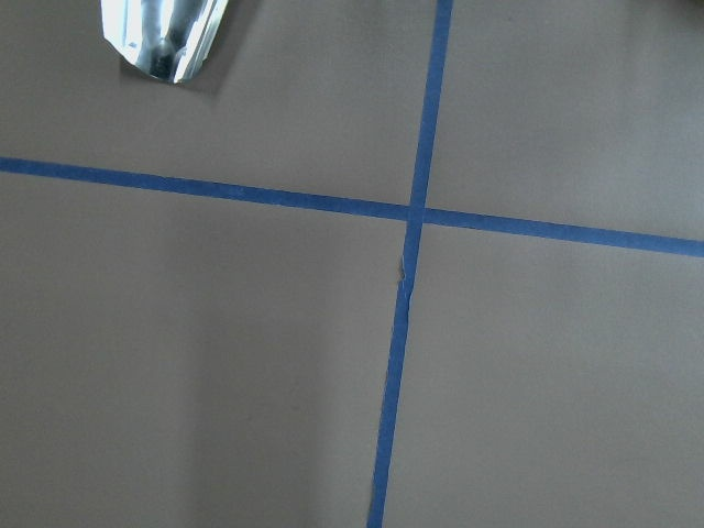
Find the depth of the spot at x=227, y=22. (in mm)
Estimated at 337 millimetres.
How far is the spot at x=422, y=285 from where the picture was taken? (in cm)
The depth is 33.6 centimetres.
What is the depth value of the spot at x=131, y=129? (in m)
About 0.343 metres from the camera.
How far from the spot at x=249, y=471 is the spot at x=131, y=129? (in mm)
~245 millimetres
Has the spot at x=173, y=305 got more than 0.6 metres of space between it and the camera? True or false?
false
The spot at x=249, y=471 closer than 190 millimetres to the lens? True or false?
false
